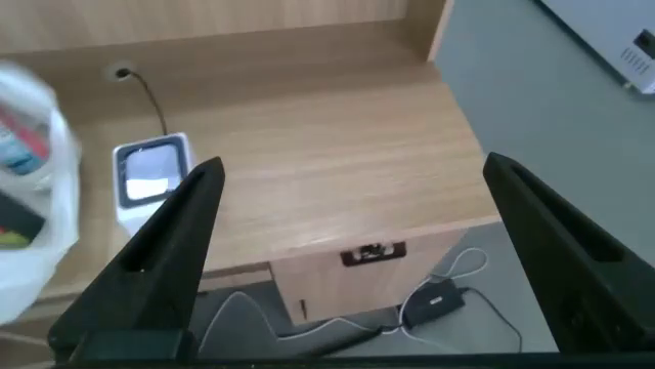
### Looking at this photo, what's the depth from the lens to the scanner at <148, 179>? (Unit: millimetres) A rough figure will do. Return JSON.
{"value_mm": 400}

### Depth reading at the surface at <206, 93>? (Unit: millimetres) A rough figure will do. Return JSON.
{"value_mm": 573}

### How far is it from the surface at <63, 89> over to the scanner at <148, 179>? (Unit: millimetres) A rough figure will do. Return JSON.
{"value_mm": 327}

